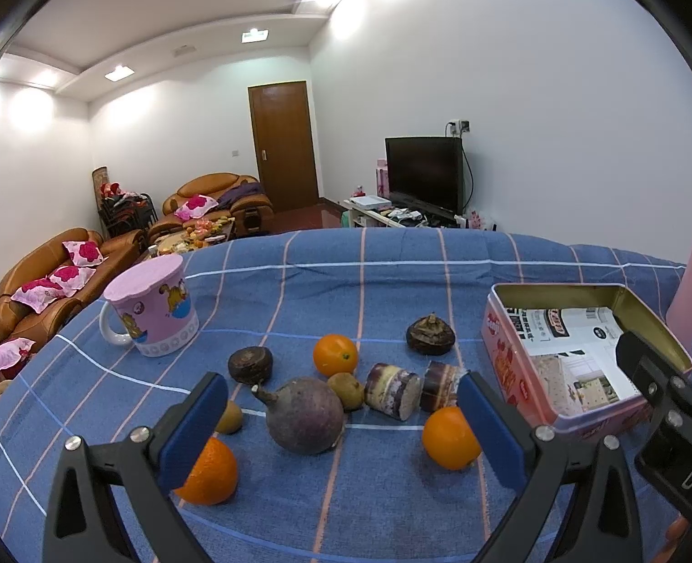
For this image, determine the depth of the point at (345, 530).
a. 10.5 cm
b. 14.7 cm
a
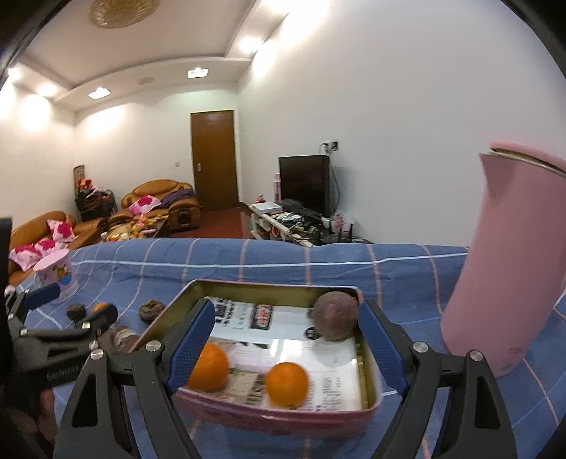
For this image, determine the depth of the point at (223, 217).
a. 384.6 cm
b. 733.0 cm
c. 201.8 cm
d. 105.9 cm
a
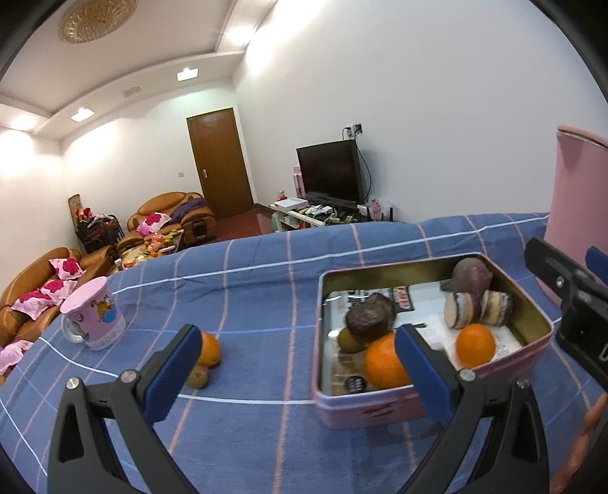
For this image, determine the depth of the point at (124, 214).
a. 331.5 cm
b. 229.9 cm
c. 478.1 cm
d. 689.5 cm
a
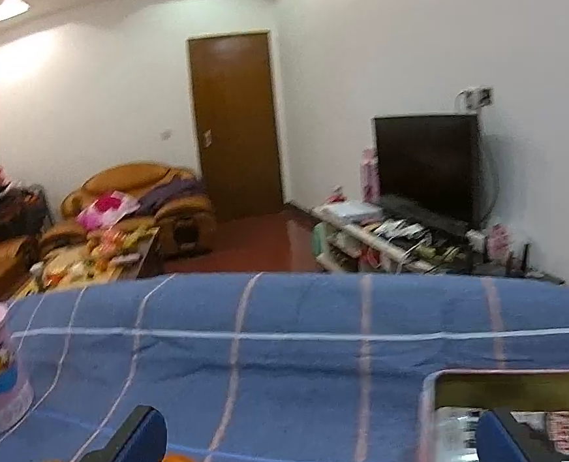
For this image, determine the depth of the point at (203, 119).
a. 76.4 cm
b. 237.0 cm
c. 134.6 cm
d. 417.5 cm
d
